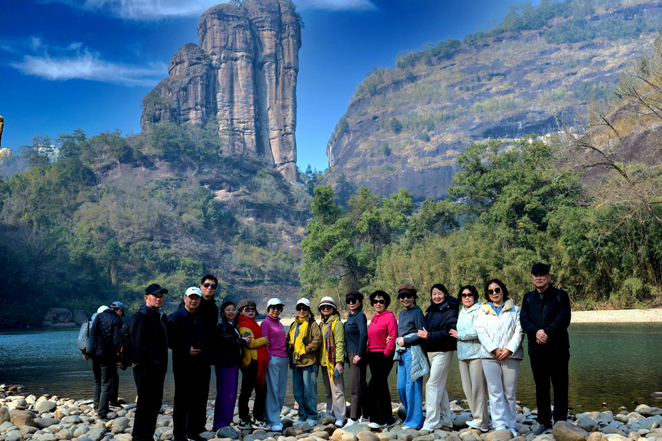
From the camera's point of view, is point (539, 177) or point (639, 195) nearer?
point (639, 195)

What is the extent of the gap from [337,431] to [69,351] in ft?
60.4

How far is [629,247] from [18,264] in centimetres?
4122

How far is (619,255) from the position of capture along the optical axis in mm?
22930

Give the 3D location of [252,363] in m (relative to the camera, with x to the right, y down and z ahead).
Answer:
(-0.84, 1.53, 5.76)

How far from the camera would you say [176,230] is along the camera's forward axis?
62.9 meters

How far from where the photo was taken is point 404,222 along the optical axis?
39.8 metres

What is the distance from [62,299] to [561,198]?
3857 cm

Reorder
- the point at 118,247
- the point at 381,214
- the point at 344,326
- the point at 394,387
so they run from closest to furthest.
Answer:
1. the point at 344,326
2. the point at 394,387
3. the point at 381,214
4. the point at 118,247

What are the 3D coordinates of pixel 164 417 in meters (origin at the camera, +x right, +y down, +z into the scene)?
(-2.04, 2.41, 6.61)

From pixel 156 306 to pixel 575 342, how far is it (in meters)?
13.1

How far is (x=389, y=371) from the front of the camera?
18.9 feet

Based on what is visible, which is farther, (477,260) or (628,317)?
(477,260)

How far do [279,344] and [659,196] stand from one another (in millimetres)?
19733

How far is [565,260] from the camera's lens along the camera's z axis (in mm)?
24455

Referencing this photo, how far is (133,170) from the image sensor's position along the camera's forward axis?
7466cm

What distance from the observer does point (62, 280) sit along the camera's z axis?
151 feet

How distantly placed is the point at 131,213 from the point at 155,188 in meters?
9.52

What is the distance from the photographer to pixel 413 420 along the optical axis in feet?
17.9

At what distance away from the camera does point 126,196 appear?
213 ft

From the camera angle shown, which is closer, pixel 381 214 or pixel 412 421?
pixel 412 421

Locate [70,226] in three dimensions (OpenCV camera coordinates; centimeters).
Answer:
(-2736, 65, 5677)

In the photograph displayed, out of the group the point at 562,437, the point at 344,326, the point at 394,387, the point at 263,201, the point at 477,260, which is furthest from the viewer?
the point at 263,201
